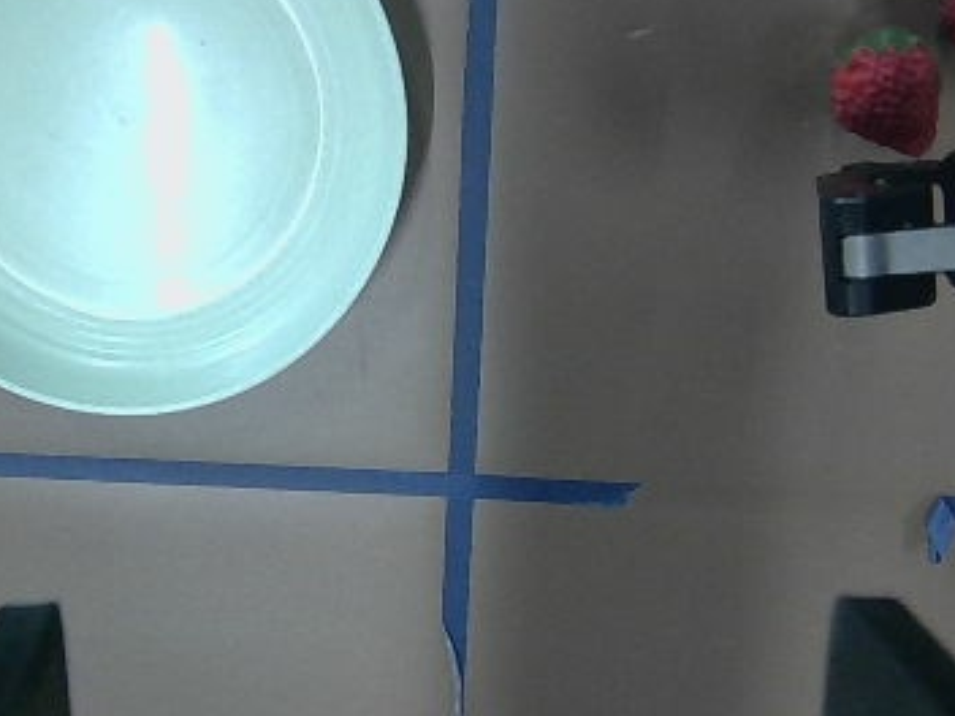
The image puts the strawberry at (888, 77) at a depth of fifteen inches.
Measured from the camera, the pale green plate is seventeen inches away.
